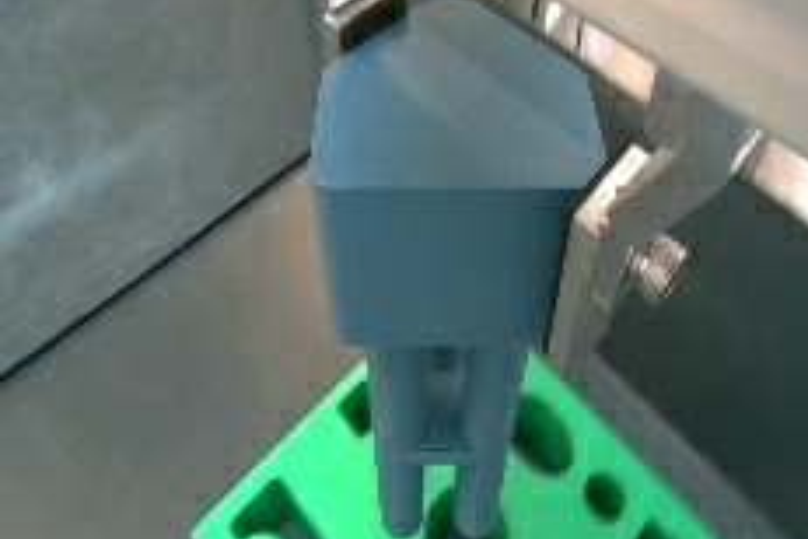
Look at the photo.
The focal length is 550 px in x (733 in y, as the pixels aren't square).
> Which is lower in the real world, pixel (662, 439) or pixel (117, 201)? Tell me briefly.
It's pixel (662, 439).
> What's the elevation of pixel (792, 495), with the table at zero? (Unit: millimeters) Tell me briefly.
It's 30 mm up.
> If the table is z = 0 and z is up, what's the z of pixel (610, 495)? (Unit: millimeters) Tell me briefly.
It's 35 mm up.
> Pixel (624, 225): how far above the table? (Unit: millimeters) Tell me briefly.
Its height is 292 mm.
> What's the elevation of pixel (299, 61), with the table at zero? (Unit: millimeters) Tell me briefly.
It's 49 mm up.
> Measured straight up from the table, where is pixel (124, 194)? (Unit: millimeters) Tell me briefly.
It's 43 mm up.
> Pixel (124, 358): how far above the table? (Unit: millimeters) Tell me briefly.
It's 0 mm up.
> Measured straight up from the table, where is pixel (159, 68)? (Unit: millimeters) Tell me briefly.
Its height is 89 mm.
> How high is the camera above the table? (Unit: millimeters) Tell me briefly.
It's 372 mm up.
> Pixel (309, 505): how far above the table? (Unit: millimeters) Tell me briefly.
It's 50 mm up.
